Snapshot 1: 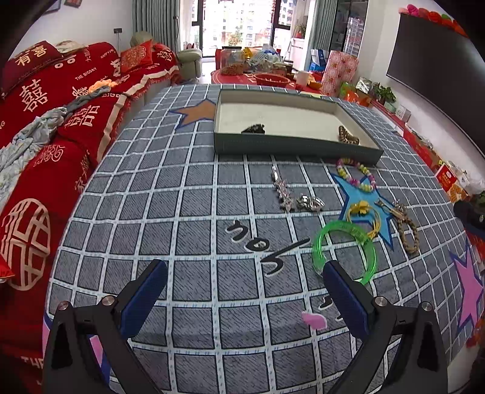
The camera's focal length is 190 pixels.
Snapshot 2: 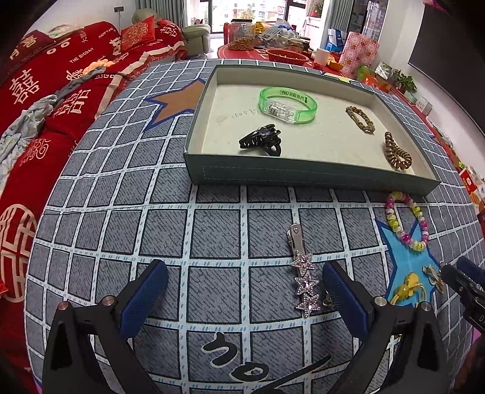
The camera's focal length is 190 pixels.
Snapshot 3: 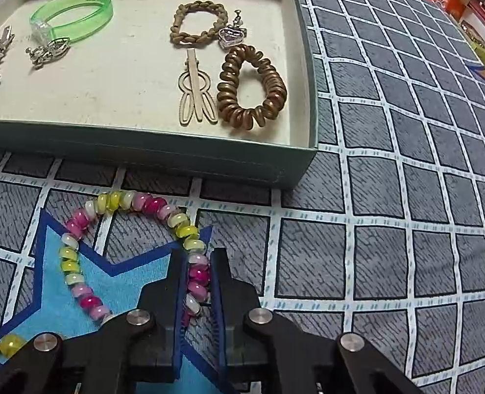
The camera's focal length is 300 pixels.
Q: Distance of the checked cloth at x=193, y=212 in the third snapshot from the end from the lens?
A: 0.192 meters.
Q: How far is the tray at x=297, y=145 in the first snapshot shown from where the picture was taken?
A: 0.245 meters.
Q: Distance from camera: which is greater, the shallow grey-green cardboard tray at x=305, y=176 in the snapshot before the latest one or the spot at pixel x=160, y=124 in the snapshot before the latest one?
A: The spot at pixel x=160, y=124 in the snapshot before the latest one.
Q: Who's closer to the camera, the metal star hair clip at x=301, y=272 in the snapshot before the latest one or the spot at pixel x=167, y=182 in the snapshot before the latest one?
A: The metal star hair clip at x=301, y=272 in the snapshot before the latest one.
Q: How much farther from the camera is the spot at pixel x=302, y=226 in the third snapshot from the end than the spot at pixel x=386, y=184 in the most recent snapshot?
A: 0.029 meters.
